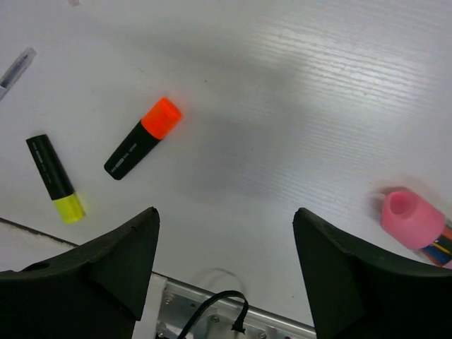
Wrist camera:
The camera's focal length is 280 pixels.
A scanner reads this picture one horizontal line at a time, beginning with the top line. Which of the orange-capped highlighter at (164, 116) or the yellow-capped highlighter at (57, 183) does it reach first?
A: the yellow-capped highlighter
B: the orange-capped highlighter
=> B
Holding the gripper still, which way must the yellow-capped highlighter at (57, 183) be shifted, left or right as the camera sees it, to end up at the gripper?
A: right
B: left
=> A
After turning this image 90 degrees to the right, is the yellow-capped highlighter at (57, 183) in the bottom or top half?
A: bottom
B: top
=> B
